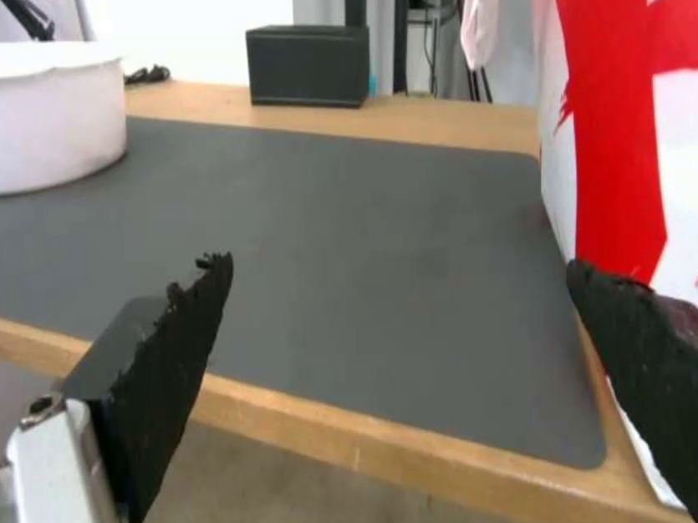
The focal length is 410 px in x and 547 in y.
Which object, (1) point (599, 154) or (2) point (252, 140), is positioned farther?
(2) point (252, 140)

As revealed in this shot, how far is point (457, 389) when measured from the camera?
0.259 metres

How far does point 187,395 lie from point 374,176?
427 millimetres

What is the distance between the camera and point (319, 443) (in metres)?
0.260

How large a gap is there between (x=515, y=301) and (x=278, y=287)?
0.192m

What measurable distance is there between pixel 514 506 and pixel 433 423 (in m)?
0.056

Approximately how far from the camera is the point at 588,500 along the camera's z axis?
21.0 cm

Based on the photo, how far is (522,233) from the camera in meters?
0.399

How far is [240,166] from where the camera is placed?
1.764 feet

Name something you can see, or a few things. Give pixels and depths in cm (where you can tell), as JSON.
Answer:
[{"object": "bag", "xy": [659, 125]}, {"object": "bowl", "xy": [41, 112], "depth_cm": 42.8}]

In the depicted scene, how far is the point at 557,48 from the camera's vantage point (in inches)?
9.44

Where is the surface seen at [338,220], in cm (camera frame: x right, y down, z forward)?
(-1.1, -3.2, 42.9)

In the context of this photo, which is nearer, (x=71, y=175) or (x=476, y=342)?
(x=476, y=342)

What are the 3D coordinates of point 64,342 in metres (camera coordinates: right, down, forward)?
(-0.205, 0.044, 0.305)

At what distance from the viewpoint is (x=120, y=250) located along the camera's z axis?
39.4cm

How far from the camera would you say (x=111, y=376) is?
0.080m

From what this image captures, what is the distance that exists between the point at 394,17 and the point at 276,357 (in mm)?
1292

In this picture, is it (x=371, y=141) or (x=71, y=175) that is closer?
(x=71, y=175)
